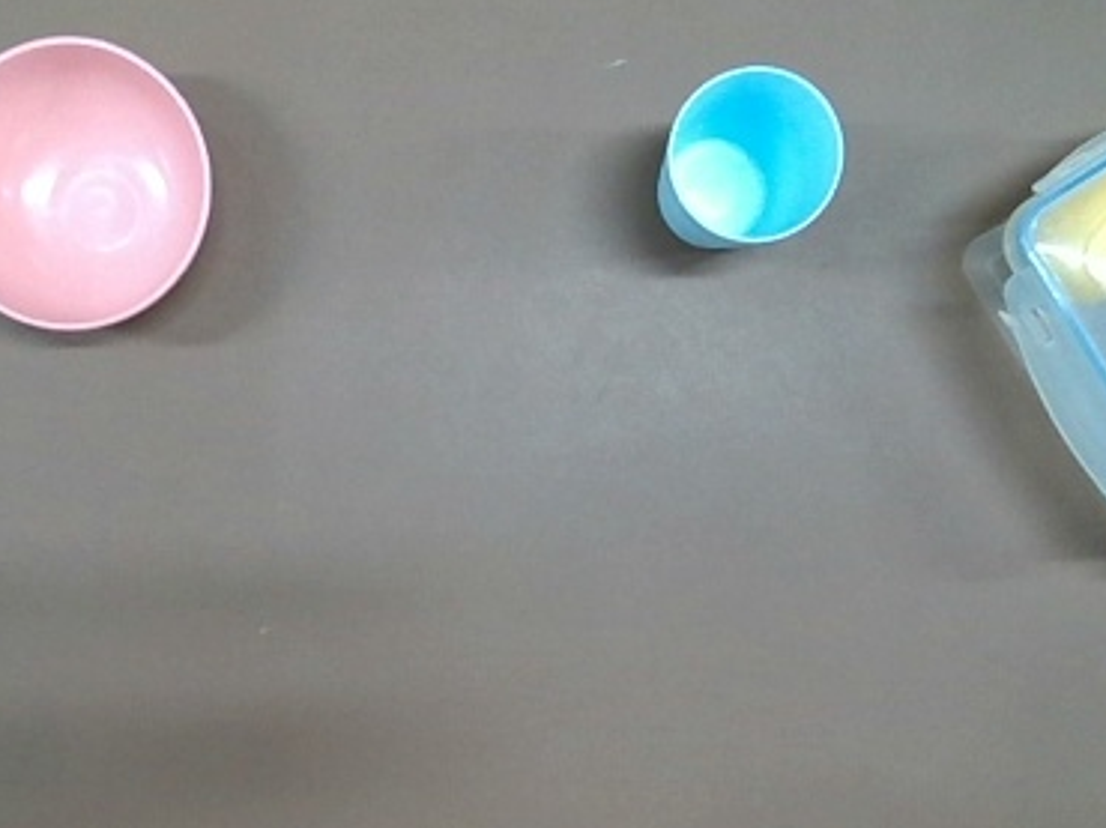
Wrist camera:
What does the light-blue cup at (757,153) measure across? 3.4 in
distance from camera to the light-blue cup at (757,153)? 22.3 in.
